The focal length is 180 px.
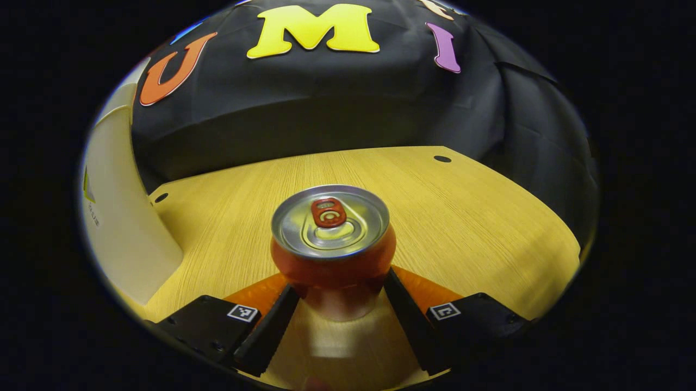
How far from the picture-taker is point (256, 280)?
13.9 cm

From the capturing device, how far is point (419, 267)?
0.15m

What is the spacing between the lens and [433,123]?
463 millimetres

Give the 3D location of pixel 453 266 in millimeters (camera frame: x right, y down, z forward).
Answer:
(111, 79, 143)

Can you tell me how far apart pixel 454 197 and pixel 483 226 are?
81 millimetres

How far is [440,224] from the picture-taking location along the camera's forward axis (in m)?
0.20

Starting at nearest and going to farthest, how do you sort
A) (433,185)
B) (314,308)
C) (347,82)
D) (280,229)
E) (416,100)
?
(280,229), (314,308), (433,185), (347,82), (416,100)

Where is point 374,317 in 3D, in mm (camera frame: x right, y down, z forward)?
(22, 110, 109)

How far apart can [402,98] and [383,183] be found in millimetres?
310

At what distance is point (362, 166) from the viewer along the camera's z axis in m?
0.37

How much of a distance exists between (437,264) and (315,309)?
0.414 feet

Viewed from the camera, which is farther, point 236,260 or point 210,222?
point 210,222

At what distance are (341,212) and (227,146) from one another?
0.45 metres

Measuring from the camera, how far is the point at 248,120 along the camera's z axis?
0.33 meters

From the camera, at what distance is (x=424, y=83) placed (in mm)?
369

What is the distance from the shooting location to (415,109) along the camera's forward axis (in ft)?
1.38

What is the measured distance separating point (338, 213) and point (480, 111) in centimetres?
76.7

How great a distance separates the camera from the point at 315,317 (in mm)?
109

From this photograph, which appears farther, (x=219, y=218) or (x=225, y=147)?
(x=225, y=147)

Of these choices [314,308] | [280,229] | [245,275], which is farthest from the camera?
[245,275]

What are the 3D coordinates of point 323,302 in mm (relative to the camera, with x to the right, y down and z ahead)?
(-13, 63, 78)

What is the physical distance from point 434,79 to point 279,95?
45.5cm

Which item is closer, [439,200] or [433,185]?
[439,200]
